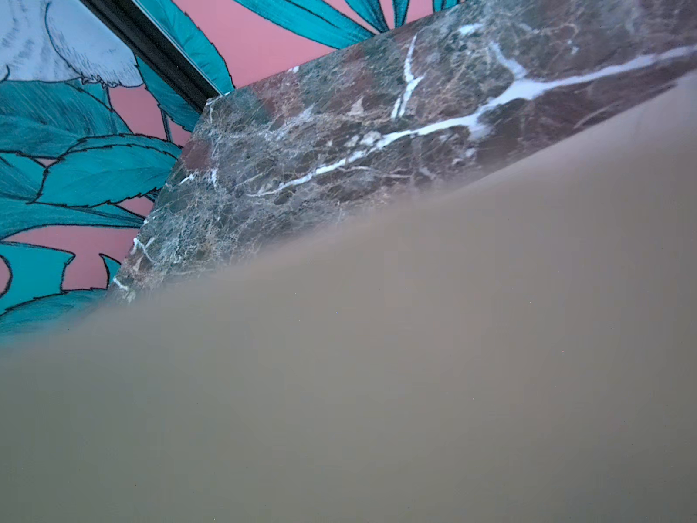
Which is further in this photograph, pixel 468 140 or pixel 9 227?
pixel 9 227

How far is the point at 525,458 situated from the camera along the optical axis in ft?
0.30

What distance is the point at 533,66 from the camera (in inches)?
5.93

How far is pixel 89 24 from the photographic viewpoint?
1.078 ft

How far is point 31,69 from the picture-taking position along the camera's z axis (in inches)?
11.63

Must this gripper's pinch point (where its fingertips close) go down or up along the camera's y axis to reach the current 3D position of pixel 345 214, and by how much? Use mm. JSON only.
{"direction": "up", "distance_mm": 79}

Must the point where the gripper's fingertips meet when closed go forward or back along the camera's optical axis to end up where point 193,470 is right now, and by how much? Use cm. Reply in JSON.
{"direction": "back", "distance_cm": 1.9}

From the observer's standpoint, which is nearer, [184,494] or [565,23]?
[184,494]

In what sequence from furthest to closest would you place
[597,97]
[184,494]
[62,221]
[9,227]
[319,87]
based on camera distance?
[62,221] > [9,227] > [319,87] > [597,97] > [184,494]

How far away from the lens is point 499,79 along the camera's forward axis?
0.16 m

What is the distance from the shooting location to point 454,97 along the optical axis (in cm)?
17.0

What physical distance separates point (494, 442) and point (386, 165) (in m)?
0.14

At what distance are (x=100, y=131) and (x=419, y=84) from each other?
36.5 cm

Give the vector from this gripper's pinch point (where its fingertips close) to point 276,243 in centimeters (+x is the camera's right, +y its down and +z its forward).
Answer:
(-5.1, -6.4, 10.5)

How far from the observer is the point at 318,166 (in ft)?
0.69

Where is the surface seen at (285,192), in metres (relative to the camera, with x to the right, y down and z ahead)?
(-0.047, -0.047, 0.217)

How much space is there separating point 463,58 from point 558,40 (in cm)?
4.8

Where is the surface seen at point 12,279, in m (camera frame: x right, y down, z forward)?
(-0.331, 0.016, 0.292)

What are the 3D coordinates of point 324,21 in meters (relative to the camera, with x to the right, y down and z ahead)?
(-0.023, -0.212, 0.283)

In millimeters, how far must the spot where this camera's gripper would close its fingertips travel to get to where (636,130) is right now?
151

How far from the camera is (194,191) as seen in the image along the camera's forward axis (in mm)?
297

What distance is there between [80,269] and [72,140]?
0.427ft

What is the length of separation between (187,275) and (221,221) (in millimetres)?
50

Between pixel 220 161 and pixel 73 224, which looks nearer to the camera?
pixel 220 161

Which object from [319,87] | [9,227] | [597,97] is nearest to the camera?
[597,97]

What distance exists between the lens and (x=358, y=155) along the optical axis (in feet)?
0.63

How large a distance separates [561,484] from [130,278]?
353 mm
